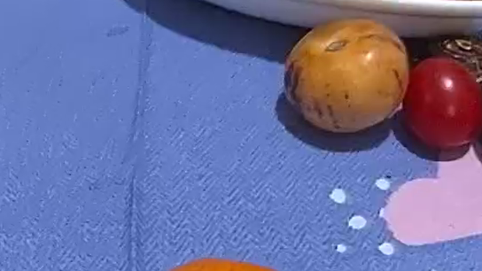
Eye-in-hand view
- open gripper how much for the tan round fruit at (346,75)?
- The tan round fruit at (346,75) is roughly 42 mm across.
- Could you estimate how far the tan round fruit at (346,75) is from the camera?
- The range from the camera to the tan round fruit at (346,75) is 171 mm.
